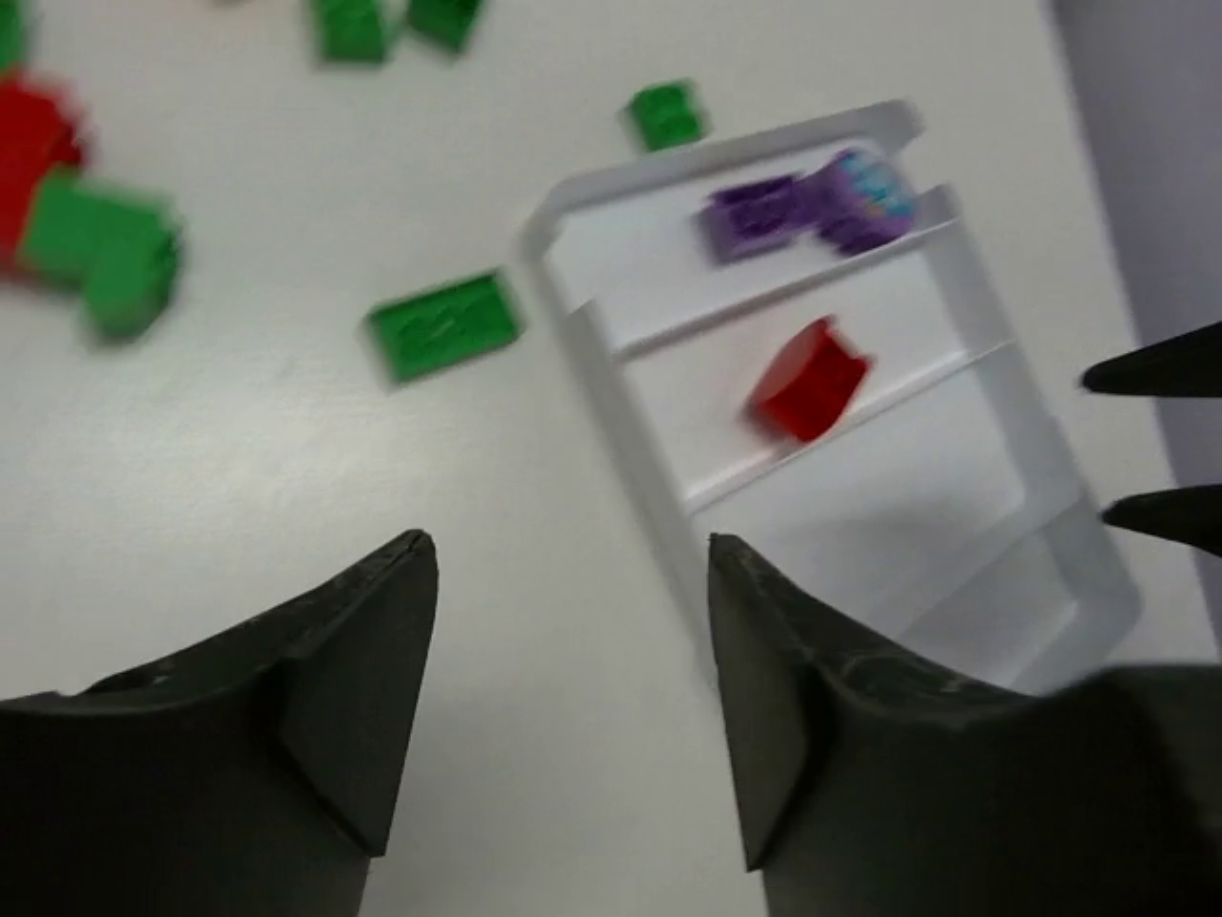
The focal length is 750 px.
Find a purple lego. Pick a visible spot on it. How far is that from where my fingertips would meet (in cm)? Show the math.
Where the fingertips would meet: at (569, 550), depth ~ 14.9 cm
Purple lego: at (860, 201), depth ~ 41.5 cm
Forward = object depth - fingertip depth = 41.5 - 14.9 = 26.6 cm
Right of the fingertips ~ 15.2 cm
Down from the fingertips ~ -16.4 cm
Total distance = sqrt(forward**2 + right**2 + down**2) = sqrt(26.6**2 + 15.2**2 + (-16.4)**2) = 34.7 cm
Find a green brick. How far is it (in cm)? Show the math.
Location: (426, 333)
Opposite edges: (380, 347), (508, 302)
Size in pixels = sqrt((508 - 380)**2 + (347 - 302)**2) = 136 px
Actual size ~ 6.2 cm
Depth = focal length * actual size / size in pixels = 750 * 6.2 / 136 = 34.2 cm
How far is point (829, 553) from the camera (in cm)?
40.6
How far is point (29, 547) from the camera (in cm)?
26.0
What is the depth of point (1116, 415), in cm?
54.0
